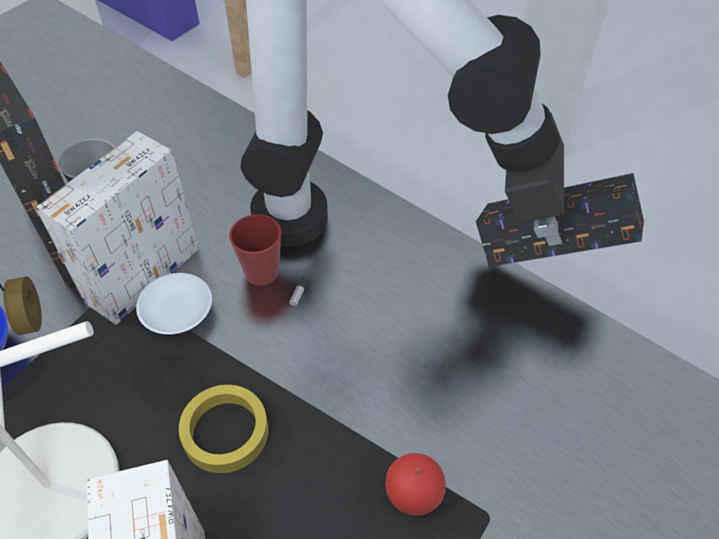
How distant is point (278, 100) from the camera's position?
0.847 metres

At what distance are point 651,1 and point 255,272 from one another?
2151 millimetres

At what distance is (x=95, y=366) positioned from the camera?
2.989 ft

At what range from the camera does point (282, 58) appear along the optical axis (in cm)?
80.1

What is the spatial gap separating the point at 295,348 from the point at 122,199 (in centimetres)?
27.8

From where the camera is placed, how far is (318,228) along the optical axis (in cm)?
102.5

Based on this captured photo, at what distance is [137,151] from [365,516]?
499 mm

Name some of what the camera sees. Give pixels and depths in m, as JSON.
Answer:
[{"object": "cup", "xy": [255, 240], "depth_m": 0.988}, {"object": "box", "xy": [578, 229], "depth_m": 0.883}]

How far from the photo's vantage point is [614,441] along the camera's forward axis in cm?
85.2

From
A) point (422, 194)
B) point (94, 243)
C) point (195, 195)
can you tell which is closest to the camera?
point (94, 243)

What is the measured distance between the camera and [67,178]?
3.190 feet

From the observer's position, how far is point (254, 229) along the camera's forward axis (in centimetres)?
97.3

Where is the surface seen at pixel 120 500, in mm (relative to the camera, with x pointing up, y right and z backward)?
(-194, -201, -613)

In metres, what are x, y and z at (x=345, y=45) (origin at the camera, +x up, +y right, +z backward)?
(0.725, -0.047, -2.361)

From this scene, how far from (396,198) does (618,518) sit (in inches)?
20.84

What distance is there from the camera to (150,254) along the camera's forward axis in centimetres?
93.9

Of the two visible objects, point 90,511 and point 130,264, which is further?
point 130,264

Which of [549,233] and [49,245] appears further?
[49,245]
